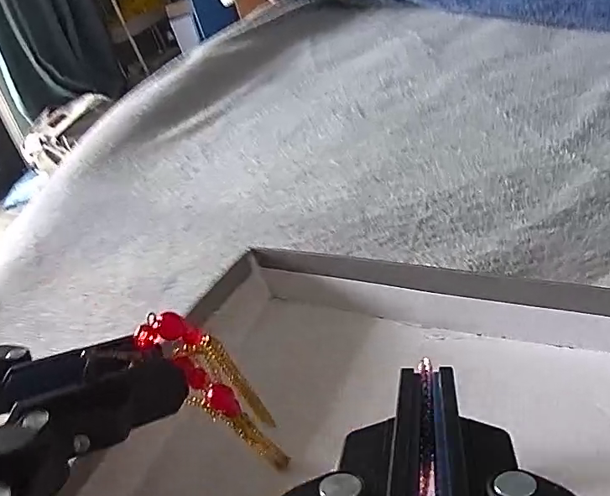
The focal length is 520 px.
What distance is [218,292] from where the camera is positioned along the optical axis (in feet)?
0.896

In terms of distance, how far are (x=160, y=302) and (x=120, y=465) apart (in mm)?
137

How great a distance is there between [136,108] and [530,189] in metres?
0.483

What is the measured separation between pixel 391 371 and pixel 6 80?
6.340 ft

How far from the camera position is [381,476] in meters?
0.083

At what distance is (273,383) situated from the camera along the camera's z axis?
0.830ft

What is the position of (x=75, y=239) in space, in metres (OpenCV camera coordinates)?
(-0.216, -0.009, 0.449)

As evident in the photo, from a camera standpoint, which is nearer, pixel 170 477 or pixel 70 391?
pixel 70 391

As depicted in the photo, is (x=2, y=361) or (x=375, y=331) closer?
(x=2, y=361)

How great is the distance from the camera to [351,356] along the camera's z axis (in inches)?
9.84

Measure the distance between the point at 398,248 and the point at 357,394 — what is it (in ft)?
0.347

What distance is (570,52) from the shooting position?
18.89 inches

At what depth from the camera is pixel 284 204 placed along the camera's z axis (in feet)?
1.253

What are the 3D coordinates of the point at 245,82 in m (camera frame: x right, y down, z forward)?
(-0.081, -0.205, 0.626)

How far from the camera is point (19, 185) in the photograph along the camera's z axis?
5.787 ft

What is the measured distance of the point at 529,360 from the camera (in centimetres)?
21.0

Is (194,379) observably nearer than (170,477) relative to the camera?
Yes

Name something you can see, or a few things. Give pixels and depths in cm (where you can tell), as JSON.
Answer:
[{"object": "pink cord", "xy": [424, 441]}, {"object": "grey bedspread", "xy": [511, 148], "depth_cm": 34.5}]
